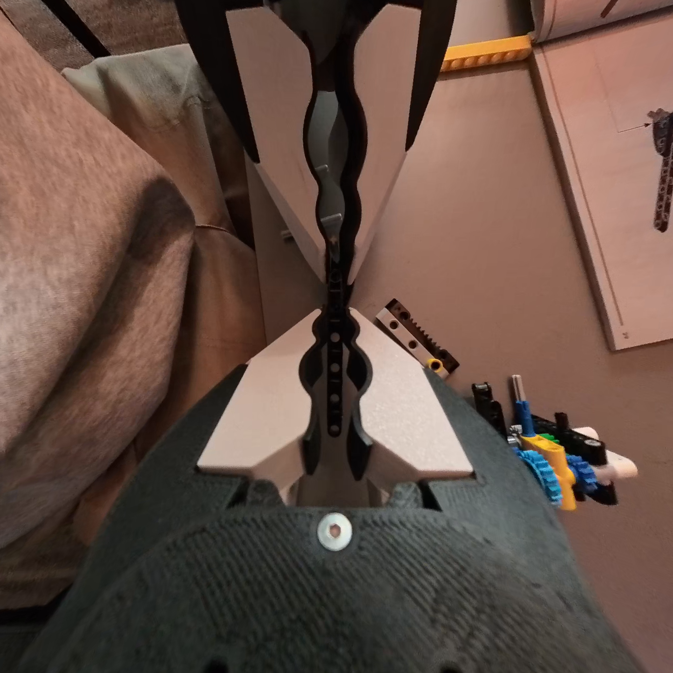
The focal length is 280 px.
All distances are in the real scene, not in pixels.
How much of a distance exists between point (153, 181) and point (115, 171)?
0.058ft

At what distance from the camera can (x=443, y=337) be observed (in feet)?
0.568

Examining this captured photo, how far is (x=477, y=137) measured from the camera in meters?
0.175

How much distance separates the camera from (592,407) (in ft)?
0.543

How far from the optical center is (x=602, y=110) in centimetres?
16.7

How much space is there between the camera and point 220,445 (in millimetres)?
69

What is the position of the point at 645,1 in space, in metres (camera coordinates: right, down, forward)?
(0.172, -0.187, 0.158)

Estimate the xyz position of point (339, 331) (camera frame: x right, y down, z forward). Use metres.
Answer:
(0.001, -0.003, 0.139)

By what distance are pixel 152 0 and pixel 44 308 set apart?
4.836 feet

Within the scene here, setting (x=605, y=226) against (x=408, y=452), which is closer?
(x=408, y=452)

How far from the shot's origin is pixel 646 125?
6.48 inches

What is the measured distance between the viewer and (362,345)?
0.105 metres

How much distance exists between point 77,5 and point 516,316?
5.610 feet

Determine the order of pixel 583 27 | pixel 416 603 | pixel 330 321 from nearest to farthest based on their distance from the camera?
pixel 416 603 < pixel 330 321 < pixel 583 27

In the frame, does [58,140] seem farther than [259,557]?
Yes

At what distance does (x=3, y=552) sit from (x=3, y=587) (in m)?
0.033

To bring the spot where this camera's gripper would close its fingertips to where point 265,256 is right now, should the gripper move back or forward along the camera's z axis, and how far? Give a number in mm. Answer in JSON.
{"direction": "forward", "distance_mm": 29}

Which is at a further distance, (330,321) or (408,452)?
(330,321)

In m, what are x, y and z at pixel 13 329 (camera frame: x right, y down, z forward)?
(-0.140, -0.003, 0.123)

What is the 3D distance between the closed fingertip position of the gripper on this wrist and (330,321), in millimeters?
15

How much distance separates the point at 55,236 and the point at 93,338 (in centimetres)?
5.4

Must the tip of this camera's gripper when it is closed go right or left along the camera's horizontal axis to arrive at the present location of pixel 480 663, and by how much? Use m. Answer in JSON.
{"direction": "right", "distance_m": 0.019}

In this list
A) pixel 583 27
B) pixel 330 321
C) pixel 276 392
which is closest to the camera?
pixel 276 392

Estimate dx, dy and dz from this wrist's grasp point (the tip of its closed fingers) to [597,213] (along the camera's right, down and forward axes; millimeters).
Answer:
(154, -58, 13)

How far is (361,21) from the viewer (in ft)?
0.322

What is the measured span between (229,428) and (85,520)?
0.209 metres

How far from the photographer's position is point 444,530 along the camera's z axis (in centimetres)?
5.0
